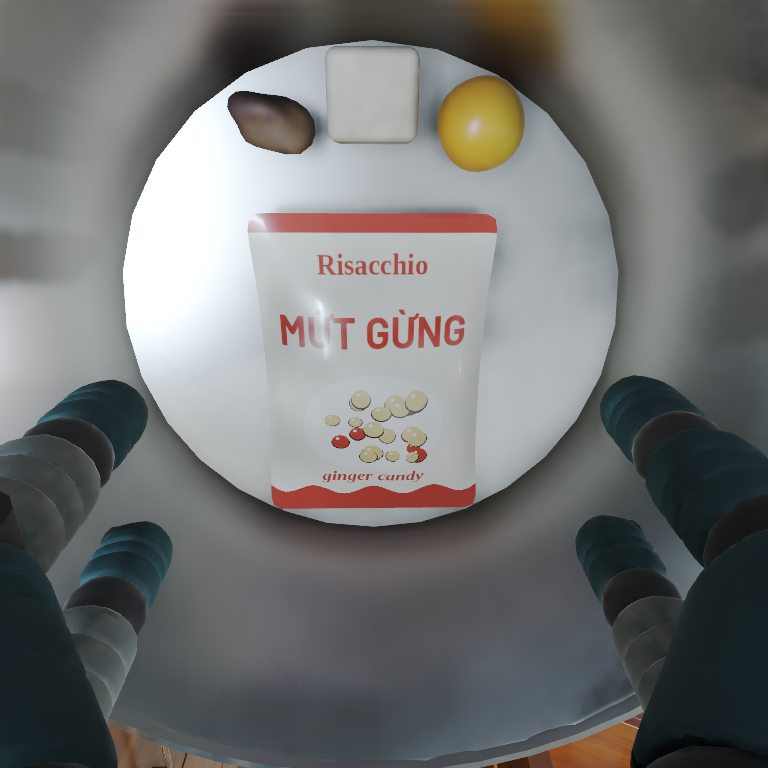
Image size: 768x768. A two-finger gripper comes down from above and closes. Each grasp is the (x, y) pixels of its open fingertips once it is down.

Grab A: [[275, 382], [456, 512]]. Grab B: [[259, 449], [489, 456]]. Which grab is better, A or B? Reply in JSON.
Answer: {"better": "B", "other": "finger_hits_object"}

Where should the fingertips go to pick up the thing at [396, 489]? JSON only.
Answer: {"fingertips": [[248, 369], [496, 371]]}

